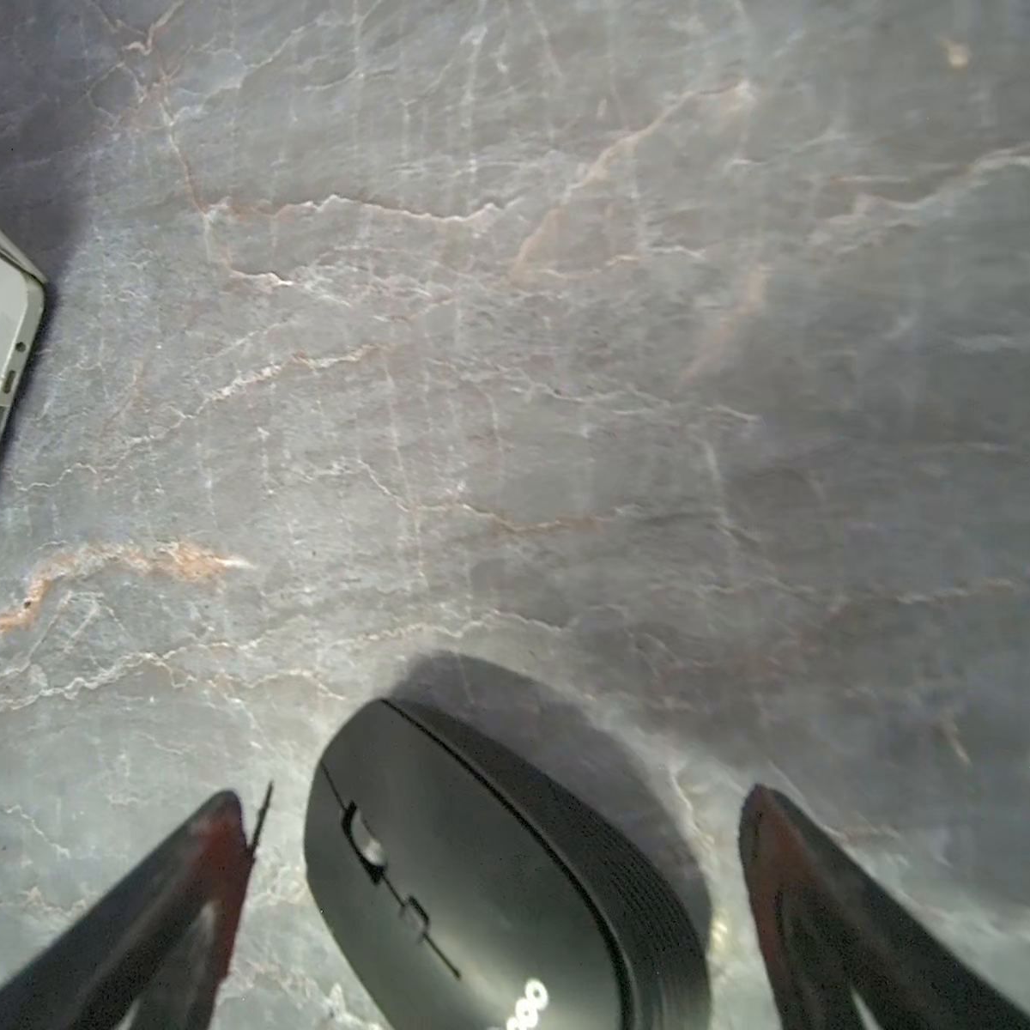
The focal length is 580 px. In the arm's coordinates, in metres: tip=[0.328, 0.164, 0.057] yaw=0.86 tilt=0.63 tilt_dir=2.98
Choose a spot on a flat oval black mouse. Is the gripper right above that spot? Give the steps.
Flat oval black mouse: pixel (493, 899)
Going straight down, the gripper lands at: (561, 744)
Error right in the image ≈ -0.007 m
Error up in the image ≈ -0.021 m
Image right, in the arm's axes = (cos(yaw), sin(yaw)) = (cos(0.86), sin(0.86)) = (0.652, 0.758)
Image up, in the arm's axes = (-sin(yaw), cos(yaw)) = (-0.758, 0.652)
Move = error right · image right + error up · image up = -0.007 · (0.652, 0.758) + (-0.021) · (-0.758, 0.652) = (0.011, -0.019) m
Goal = tip + move = (0.328, 0.164) + (0.011, -0.019) = (0.339, 0.145) m
Distance to move = √(0.011² + (-0.019)²) = 0.022 m
Lined up (within 0.02 m)? 0.022 ≥ 0.02, so no
